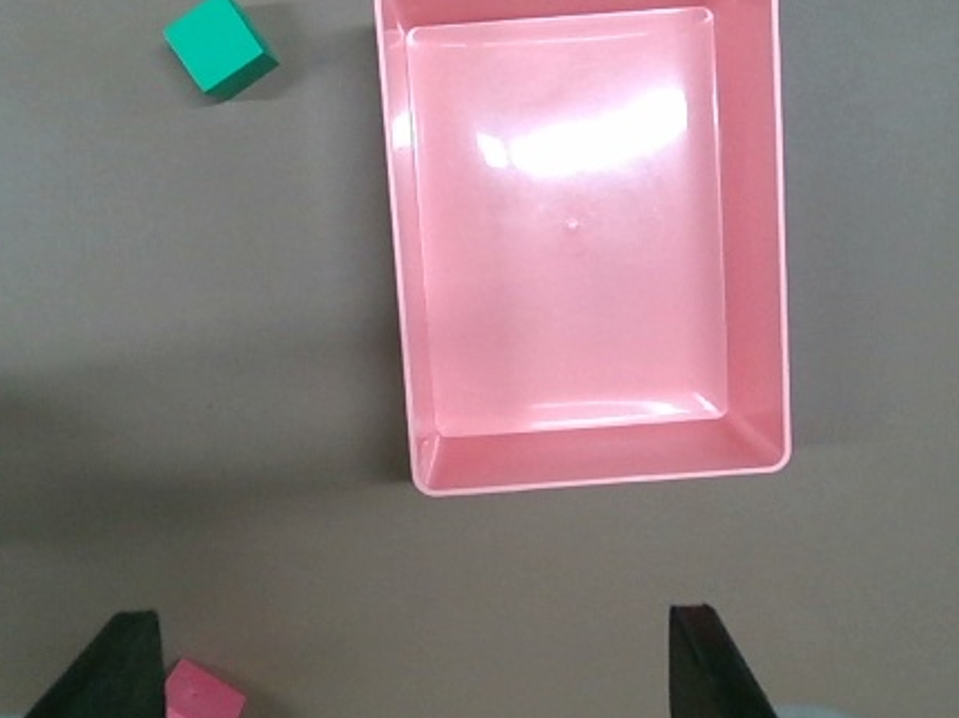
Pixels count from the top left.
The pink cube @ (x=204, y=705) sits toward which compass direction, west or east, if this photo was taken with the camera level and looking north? west
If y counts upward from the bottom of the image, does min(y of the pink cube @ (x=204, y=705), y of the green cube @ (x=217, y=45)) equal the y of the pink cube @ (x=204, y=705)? yes
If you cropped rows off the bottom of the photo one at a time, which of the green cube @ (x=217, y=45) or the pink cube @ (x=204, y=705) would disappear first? the pink cube
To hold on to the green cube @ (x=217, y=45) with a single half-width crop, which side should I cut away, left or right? right
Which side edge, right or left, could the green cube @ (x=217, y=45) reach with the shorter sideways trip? left
